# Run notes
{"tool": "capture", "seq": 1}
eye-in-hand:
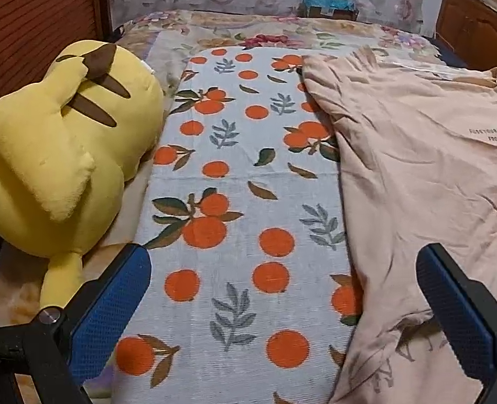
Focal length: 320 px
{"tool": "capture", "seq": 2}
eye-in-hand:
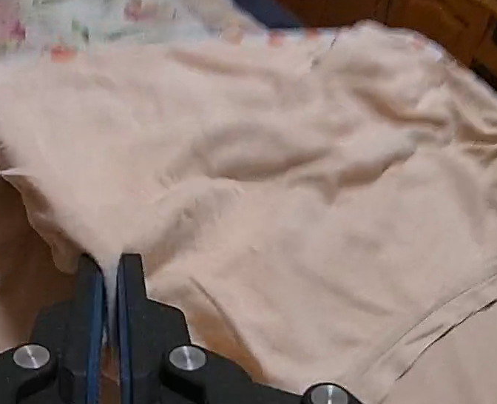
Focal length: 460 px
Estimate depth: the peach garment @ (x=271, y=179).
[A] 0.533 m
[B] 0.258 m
B
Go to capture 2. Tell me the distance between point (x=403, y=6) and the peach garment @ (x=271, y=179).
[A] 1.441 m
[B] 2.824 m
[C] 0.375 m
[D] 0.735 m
A
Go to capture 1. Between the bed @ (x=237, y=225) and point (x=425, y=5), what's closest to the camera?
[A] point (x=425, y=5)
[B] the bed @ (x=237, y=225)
B
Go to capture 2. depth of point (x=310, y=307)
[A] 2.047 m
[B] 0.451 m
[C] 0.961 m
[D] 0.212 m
D
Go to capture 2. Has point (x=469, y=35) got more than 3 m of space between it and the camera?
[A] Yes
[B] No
B
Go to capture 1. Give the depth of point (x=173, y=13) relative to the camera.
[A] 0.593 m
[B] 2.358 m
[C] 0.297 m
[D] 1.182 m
D
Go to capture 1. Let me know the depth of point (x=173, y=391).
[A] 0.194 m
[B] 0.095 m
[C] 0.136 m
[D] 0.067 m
C
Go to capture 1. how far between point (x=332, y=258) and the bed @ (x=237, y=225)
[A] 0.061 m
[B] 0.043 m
A
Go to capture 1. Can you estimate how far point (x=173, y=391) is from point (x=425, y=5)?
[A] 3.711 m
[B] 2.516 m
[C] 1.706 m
B
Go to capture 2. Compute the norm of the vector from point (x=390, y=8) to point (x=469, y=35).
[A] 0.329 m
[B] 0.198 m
A
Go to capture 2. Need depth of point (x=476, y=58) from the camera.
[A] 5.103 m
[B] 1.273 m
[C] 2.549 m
B
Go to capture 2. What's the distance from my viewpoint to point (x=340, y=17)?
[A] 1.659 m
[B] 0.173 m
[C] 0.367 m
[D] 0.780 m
A
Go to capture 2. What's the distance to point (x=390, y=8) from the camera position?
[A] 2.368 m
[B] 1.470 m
B
